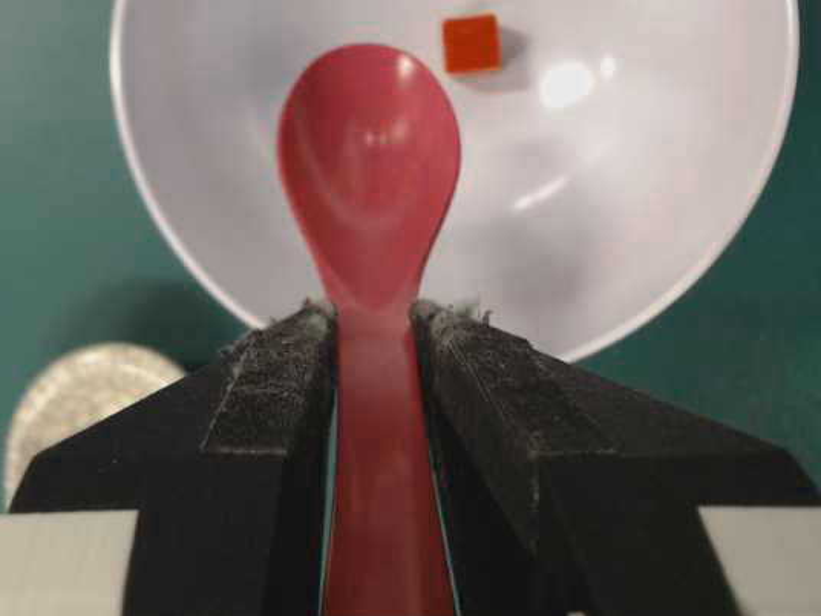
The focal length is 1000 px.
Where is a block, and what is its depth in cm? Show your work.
Position in the image: (472, 43)
Edge pixels: (443, 45), (501, 45)
Size in the image = 501 − 443 = 58 px
True size ≈ 1.5 cm
Distance from the camera = focal length × true size / size in the image = 1000 × 1.5 / 58 = 25.9 cm
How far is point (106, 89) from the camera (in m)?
0.302
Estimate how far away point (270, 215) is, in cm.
25.7
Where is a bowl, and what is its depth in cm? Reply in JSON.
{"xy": [637, 175], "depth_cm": 24.7}
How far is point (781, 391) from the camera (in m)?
0.276
